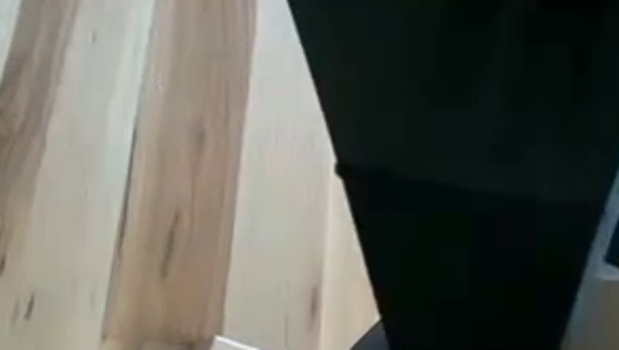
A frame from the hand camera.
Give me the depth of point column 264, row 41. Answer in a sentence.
The range from the camera to point column 264, row 41 is 327 millimetres.
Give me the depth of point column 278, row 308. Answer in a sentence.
The range from the camera to point column 278, row 308 is 288 millimetres.
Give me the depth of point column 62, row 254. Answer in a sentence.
The range from the camera to point column 62, row 254 is 248 millimetres.
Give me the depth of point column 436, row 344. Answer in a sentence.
The range from the camera to point column 436, row 344 is 65 millimetres.
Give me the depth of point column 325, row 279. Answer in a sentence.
The range from the camera to point column 325, row 279 is 305 millimetres.
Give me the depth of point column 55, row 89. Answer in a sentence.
The range from the camera to point column 55, row 89 is 266 millimetres.
